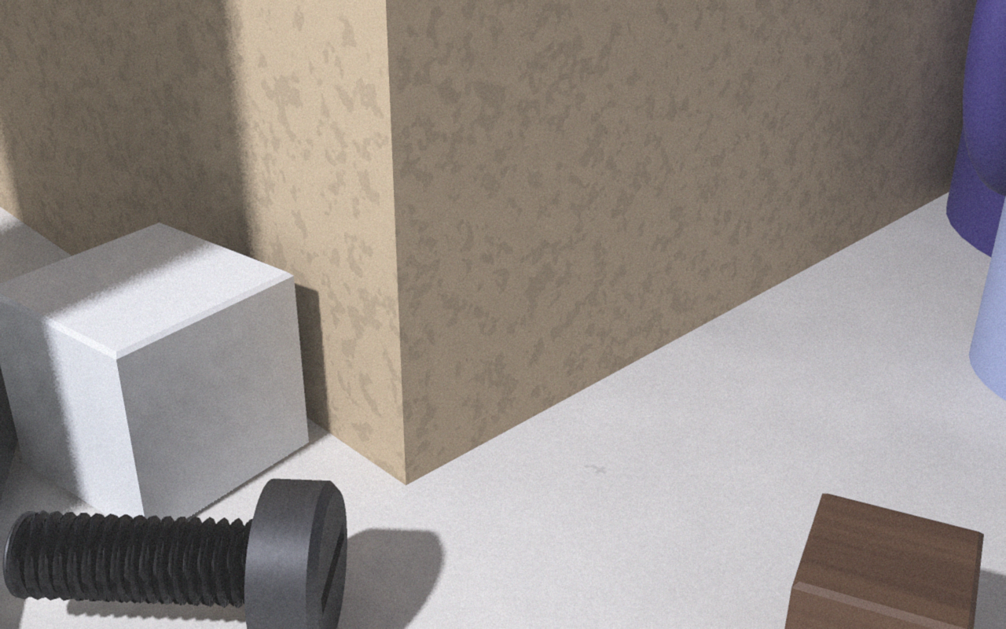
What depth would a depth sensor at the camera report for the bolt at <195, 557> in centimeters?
14.5 cm
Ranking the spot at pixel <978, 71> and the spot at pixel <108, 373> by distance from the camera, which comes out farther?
The spot at pixel <978, 71>
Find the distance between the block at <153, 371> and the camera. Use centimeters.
16.1 cm
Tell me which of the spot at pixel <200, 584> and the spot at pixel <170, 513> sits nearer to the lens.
The spot at pixel <200, 584>
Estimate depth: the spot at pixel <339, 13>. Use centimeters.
15.6 cm
